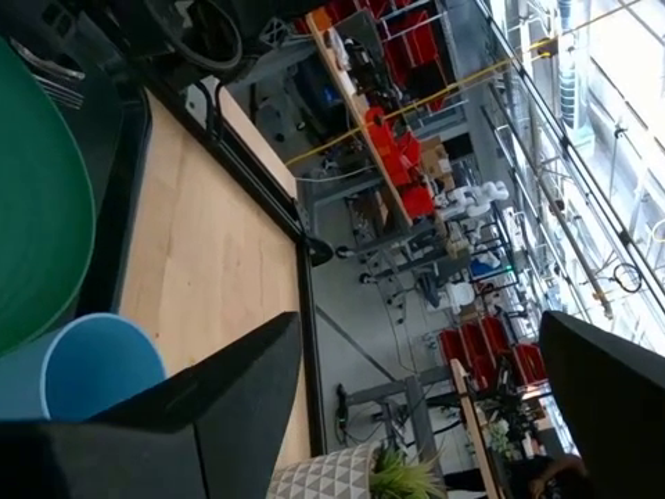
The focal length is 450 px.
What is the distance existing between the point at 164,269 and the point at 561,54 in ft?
15.629

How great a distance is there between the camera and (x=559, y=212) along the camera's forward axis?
175.54 inches

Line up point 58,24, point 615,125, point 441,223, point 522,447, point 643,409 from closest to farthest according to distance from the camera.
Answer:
point 643,409
point 58,24
point 522,447
point 441,223
point 615,125

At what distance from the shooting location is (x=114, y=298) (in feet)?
1.200

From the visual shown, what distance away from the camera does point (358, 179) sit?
10.959 ft

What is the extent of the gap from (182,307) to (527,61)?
492.5cm

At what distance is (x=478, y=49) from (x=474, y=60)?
0.119 metres

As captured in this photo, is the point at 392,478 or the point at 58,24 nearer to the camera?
the point at 58,24

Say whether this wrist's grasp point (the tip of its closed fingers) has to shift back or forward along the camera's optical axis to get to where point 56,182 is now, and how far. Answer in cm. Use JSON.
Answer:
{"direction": "forward", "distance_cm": 23.8}

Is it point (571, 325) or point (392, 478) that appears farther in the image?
point (392, 478)

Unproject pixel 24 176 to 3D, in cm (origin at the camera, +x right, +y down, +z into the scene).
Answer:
(-21.6, -5.1, 33.5)

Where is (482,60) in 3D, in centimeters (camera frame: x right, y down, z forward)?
(160.8, -202.2, 464.1)

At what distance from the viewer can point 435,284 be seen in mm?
4448

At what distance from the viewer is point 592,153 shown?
436.5cm

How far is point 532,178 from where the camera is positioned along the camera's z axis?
4.590 m

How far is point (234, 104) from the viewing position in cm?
77.0

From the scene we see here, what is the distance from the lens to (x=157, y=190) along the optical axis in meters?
0.502

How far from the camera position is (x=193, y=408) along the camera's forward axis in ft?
0.206

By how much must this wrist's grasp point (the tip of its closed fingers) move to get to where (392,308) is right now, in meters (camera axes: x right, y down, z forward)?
(0.588, 0.567, 4.330)

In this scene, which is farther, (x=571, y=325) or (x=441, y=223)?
(x=441, y=223)

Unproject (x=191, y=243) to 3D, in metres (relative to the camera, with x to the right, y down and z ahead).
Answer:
(-0.159, -0.007, 0.528)

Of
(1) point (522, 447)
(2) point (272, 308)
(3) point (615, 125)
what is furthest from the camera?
(3) point (615, 125)

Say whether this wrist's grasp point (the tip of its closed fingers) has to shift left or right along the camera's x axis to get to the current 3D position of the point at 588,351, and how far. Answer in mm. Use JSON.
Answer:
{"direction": "right", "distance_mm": 27}

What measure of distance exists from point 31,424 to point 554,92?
203.87 inches

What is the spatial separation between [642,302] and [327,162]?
3.124 meters

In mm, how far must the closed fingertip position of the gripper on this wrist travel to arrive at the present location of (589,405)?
40

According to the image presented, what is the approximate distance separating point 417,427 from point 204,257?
2372 millimetres
